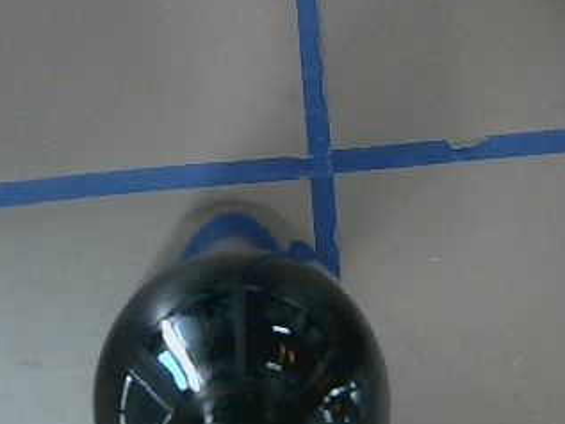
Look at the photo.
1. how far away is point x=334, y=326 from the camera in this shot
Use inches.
About 7.8 in.
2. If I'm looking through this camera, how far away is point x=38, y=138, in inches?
It's about 13.4 in away.
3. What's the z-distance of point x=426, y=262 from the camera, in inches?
Depth: 14.0 in.
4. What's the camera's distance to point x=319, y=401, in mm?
That's 188 mm.
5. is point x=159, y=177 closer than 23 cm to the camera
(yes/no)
No.
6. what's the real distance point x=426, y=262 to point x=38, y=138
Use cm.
approx 17.3 cm
